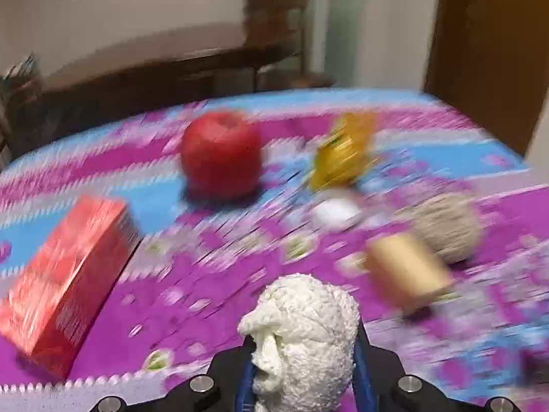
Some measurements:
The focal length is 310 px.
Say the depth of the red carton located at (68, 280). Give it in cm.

14.5cm

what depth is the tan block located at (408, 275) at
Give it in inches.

7.0in

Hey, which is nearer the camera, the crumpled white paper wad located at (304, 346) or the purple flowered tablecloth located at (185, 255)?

The crumpled white paper wad

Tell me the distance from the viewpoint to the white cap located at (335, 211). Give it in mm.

250mm

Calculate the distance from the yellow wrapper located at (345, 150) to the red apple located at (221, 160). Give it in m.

0.107m

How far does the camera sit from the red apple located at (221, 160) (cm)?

22.2cm

